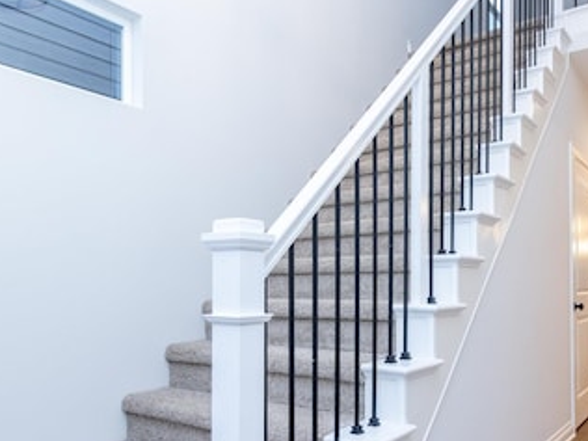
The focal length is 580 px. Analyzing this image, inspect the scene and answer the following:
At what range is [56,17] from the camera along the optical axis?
2394mm

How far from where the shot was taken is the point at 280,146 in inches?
131

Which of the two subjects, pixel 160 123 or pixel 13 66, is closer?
pixel 13 66

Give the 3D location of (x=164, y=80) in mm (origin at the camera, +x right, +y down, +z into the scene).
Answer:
(-575, -614, 2708)

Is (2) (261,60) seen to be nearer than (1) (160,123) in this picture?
No

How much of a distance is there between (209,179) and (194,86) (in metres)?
0.44

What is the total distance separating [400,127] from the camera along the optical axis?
3.48m

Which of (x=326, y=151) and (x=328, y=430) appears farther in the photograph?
(x=326, y=151)

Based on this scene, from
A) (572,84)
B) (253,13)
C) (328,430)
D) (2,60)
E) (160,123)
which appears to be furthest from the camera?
(572,84)

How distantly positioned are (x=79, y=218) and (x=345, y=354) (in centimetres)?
115

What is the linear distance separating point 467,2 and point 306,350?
1608 mm

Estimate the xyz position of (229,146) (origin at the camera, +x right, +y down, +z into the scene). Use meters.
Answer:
(-0.32, -0.37, 3.00)

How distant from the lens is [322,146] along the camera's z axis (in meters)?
3.63

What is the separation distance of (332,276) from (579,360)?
2.49 m

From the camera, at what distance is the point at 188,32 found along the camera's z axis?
2.84 metres

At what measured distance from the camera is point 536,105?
10.3 ft

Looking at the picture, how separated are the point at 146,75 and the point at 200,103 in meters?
0.32

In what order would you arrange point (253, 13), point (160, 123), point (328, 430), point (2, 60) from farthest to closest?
point (253, 13) → point (160, 123) → point (2, 60) → point (328, 430)

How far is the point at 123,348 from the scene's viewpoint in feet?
7.83

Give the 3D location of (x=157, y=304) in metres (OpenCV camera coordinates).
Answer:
(-0.60, 0.37, 2.54)

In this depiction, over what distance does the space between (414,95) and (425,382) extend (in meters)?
0.99

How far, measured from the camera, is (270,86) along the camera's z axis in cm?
329

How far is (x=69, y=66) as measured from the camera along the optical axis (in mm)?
2411
